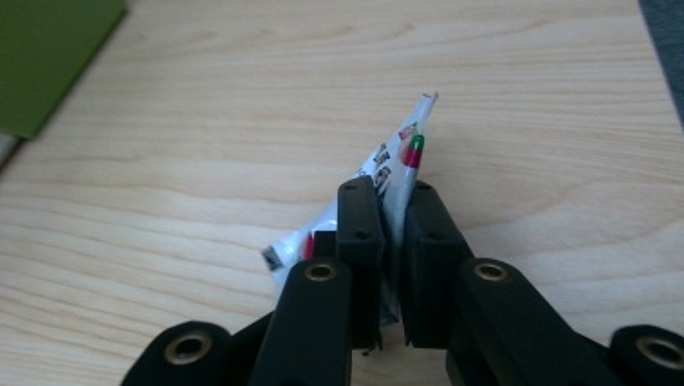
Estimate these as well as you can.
So which is further, the lid at 24,47 or point 500,267?
Answer: The lid at 24,47
How much farther than point 361,71 is point 82,78 from the camera?
Answer: Around 0.040 meters
Which is farther out, point 46,11 or point 569,85?
Answer: Point 46,11
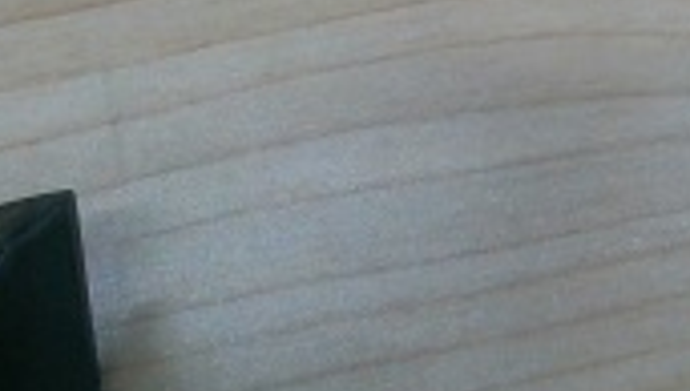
So which is further, point 236,2 or point 627,380?
Answer: Point 236,2
Which is farther out, point 377,143 or point 26,292?
Answer: Point 377,143
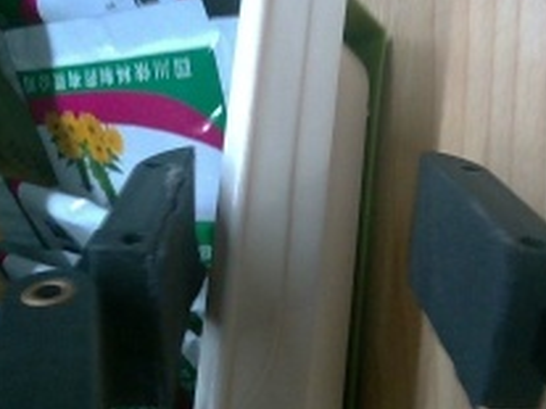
So which is further, point 222,30 or point 133,212?
Answer: Point 222,30
Which is farther out, point 259,204 or point 507,88?
Answer: Point 507,88
